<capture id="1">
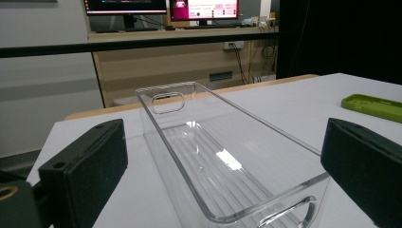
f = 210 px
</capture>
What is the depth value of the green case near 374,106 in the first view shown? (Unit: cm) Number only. 40.6
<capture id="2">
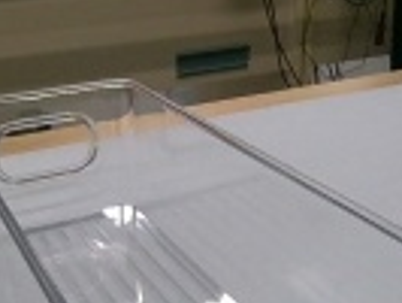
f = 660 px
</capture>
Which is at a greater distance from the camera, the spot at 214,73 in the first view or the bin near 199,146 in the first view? spot at 214,73 in the first view
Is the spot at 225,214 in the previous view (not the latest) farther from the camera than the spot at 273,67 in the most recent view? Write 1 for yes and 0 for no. 0
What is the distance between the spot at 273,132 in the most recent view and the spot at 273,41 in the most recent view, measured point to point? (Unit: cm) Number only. 132.8
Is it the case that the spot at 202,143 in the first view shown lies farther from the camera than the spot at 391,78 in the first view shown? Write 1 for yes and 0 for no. 0
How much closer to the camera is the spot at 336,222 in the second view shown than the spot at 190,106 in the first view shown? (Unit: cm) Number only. 14.2
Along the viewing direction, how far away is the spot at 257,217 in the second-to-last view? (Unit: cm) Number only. 11.0
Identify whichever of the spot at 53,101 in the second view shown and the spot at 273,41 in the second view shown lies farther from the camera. spot at 273,41 in the second view shown
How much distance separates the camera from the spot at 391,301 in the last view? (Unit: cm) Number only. 19.1
